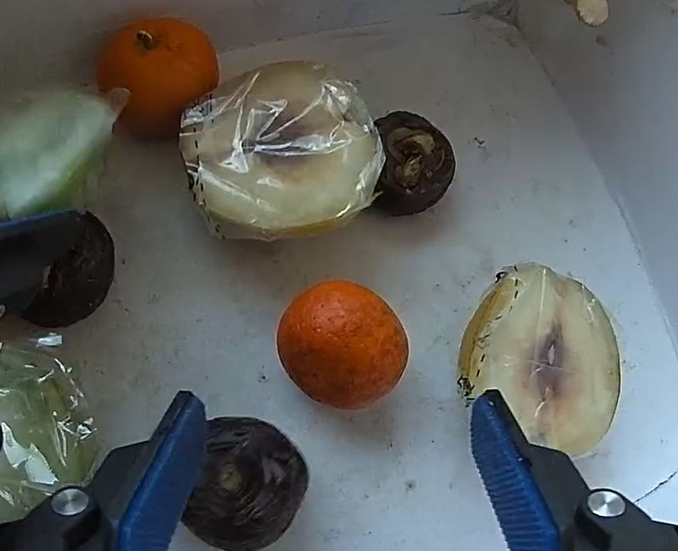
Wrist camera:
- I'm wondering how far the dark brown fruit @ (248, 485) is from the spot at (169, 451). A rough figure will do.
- About 4 cm.
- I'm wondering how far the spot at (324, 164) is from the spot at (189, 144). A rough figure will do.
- About 4 cm.
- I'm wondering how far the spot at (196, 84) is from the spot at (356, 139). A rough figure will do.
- About 6 cm.
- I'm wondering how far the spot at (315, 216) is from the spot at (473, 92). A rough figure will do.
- About 11 cm.
